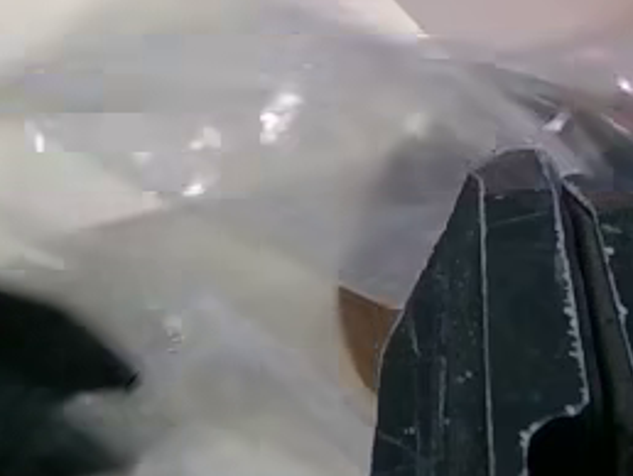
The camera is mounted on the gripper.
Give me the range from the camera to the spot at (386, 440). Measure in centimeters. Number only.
6.9
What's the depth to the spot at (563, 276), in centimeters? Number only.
7.3
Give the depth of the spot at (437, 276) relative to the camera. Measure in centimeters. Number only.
7.9
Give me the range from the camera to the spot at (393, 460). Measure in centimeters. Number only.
6.7
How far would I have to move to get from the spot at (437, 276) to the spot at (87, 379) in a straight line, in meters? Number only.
0.167
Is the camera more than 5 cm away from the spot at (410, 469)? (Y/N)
Y.
